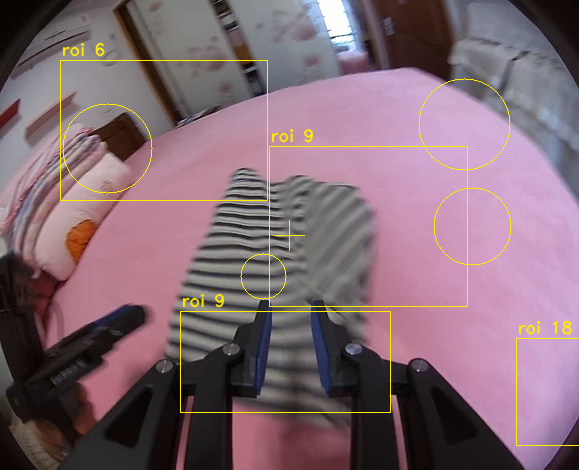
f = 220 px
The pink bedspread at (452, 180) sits 256 millimeters from the camera.
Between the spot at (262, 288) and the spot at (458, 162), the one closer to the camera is the spot at (262, 288).
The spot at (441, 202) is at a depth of 239 millimeters.
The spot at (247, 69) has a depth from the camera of 1413 millimeters.
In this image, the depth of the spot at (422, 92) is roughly 519 millimeters.
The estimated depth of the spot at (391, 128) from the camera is 400 millimeters.
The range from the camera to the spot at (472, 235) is 193 millimeters.
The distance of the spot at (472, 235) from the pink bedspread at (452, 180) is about 111 millimeters.
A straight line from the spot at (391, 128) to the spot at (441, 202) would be 261 millimeters long.
